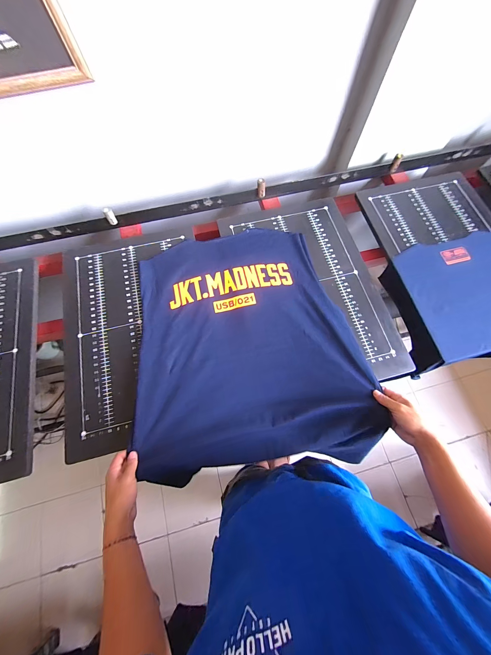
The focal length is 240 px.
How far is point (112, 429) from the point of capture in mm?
594

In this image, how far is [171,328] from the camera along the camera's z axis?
67.0cm

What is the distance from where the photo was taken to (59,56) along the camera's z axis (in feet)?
1.610

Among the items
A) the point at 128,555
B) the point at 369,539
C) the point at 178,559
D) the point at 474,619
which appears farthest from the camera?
the point at 178,559

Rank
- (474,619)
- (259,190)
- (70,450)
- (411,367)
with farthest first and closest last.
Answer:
(259,190) → (411,367) → (70,450) → (474,619)

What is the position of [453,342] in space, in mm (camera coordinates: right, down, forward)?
(579, 43, 679)

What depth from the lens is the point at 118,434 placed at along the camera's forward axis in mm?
596

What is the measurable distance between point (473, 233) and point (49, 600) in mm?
2465

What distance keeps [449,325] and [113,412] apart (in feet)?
3.095

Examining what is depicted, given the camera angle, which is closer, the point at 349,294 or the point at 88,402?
the point at 88,402

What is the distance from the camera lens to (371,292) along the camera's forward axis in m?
0.717

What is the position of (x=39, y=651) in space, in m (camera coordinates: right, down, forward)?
(-0.934, 1.471, 1.107)

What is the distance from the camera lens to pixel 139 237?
2.752 feet

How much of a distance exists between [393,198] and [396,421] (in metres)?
0.745

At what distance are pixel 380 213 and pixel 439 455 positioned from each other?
724mm

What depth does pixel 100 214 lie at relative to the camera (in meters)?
0.765

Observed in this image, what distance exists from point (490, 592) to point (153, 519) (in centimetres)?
153.3

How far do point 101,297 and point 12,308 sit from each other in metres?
0.267

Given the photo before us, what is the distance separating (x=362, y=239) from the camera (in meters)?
0.857

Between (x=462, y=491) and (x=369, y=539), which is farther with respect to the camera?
(x=462, y=491)

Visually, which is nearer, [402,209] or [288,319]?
[288,319]

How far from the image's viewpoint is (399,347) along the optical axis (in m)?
0.657

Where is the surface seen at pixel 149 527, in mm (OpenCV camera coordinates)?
(-508, 1061, 1292)
